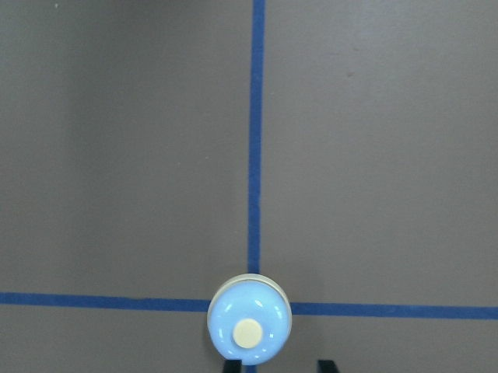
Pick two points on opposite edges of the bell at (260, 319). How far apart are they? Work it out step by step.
Actual span ≈ 6.0 cm
Endpoints: (208, 319), (291, 319)
Apparent span = 291 - 208 = 83 px
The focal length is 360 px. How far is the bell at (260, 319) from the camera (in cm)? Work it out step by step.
Depth = focal length * actual span / apparent span = 360 * 6.0 / 83 = 26.0 cm
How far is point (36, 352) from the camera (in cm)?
29.2
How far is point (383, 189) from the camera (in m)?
0.279
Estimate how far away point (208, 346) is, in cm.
28.4
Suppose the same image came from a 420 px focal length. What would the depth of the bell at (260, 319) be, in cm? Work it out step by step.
Depth = focal length * actual span / apparent span = 420 * 6.0 / 83 = 30.4 cm
